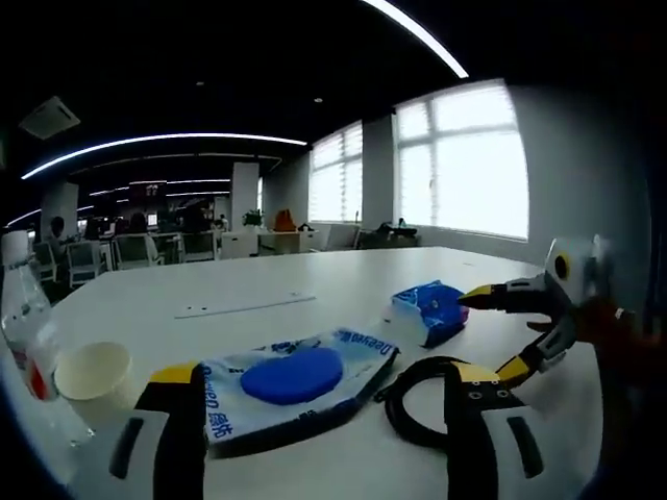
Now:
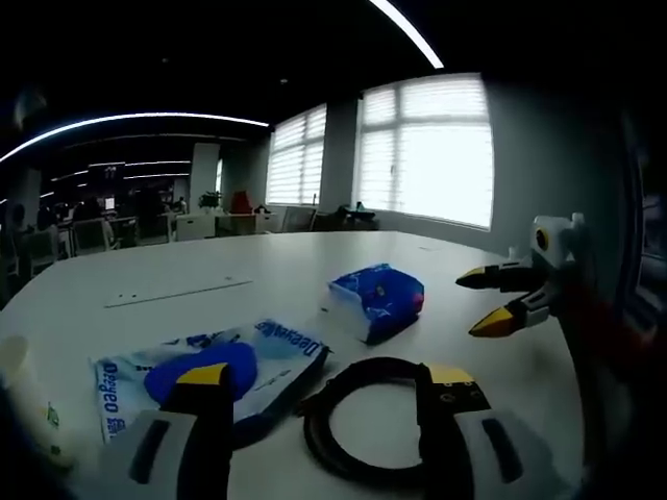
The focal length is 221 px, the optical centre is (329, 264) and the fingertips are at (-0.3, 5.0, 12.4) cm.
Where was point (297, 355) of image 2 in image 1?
[375, 355]
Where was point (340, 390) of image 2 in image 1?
[408, 381]
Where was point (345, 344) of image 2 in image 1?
[408, 347]
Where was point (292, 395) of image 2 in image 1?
[373, 385]
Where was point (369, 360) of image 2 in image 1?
[430, 358]
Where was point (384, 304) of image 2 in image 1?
[438, 315]
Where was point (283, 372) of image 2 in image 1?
[366, 368]
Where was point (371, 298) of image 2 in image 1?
[428, 310]
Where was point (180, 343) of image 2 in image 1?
[267, 349]
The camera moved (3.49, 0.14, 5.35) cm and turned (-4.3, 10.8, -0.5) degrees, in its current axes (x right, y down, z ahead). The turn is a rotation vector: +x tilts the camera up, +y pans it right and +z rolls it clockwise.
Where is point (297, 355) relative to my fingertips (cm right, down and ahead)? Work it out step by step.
Same point in image 1: (375, 355)
Lens distortion: too large to triangulate
Depth by eye: about 18.4 cm
Right of the camera: about -2.8 cm
Down from the camera: about 8.1 cm
Offset = (right, down, depth) - fingertips = (-2.8, 8.1, 18.4) - (-0.3, 5.0, 12.4) = (-2.5, 3.1, 6.0) cm
Between the fingers? no
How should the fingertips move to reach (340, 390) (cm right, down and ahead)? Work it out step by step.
Same point in image 1: (408, 381)
Lens distortion: too large to triangulate
Depth by eye: about 16.9 cm
Right of the camera: about 0.9 cm
Down from the camera: about 10.9 cm
Offset = (right, down, depth) - fingertips = (0.9, 10.9, 16.9) - (-0.3, 5.0, 12.4) = (1.2, 5.9, 4.5) cm
Between the fingers? no
